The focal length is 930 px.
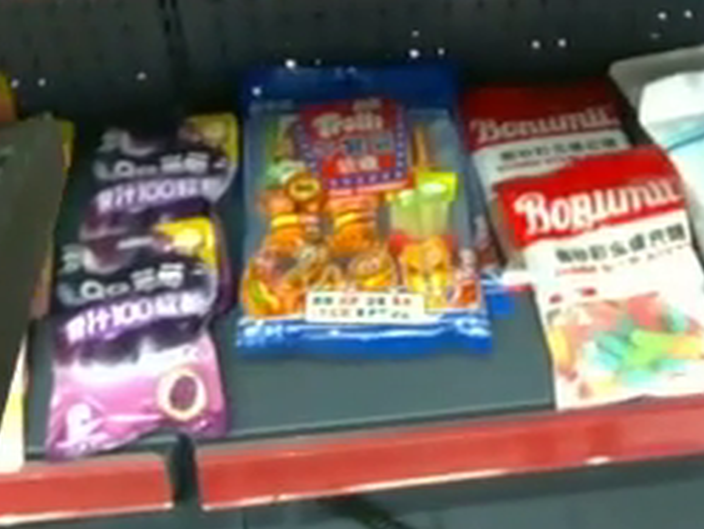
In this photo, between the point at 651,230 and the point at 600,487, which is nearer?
the point at 651,230

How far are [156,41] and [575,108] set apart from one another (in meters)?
0.323

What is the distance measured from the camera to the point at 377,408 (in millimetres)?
591

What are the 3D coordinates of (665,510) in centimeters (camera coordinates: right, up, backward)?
(31.8, -24.9, -96.5)

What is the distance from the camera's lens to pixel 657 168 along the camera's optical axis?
0.642 meters

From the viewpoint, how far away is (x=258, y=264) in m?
0.613

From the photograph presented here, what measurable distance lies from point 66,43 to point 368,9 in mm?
224

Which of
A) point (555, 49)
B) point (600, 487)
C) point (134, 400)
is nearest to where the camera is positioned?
point (134, 400)

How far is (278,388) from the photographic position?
59.7 cm

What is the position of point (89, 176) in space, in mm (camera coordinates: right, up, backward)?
(-192, 64, -681)

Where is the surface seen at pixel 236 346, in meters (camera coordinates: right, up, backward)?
(-0.075, -0.053, -0.610)

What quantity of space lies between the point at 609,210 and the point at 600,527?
453 millimetres

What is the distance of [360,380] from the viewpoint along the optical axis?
59.9cm

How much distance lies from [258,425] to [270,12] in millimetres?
295

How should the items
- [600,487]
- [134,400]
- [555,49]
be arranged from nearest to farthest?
[134,400], [555,49], [600,487]

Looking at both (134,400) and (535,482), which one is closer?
(134,400)

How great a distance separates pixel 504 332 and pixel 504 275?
0.040 metres

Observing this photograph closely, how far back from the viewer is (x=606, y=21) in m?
0.716

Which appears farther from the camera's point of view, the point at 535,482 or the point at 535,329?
the point at 535,482

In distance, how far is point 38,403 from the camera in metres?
0.593

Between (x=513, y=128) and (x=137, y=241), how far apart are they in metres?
0.288

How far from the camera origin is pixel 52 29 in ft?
2.178

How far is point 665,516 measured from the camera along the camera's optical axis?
961mm
